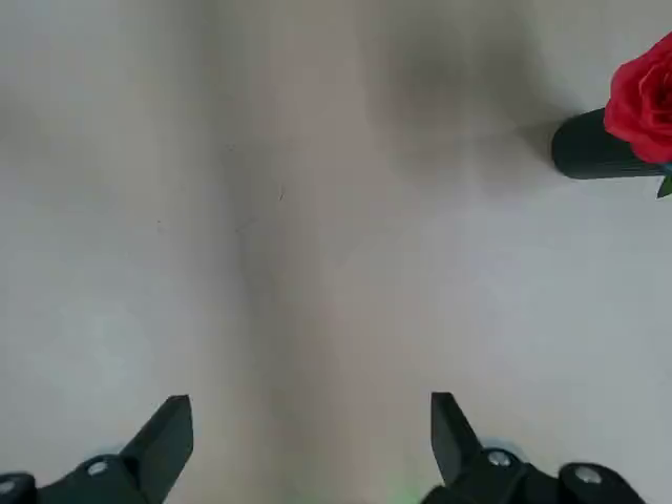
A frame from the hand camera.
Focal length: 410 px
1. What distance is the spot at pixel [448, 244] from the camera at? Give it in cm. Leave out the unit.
63
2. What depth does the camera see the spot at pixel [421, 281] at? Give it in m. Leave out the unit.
0.63
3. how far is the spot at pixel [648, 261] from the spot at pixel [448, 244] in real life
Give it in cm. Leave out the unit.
32
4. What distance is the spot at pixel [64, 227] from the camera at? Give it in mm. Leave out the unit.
616
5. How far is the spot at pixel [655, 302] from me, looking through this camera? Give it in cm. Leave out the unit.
64
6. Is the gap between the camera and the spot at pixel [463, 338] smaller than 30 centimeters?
nope
